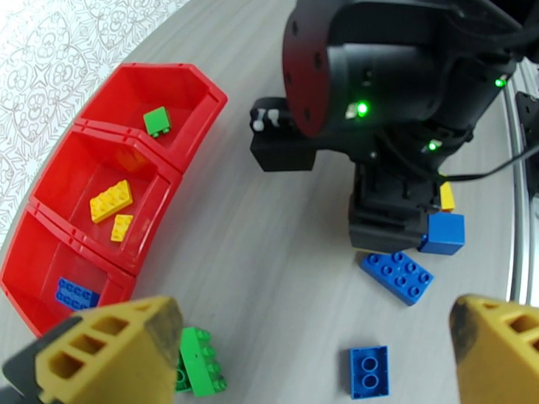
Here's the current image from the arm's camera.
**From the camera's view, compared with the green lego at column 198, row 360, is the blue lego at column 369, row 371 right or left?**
right

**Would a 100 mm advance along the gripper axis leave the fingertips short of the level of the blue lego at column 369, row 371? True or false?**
false

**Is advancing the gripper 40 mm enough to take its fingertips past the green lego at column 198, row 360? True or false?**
false

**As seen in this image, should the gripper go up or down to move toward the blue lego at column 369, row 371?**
down

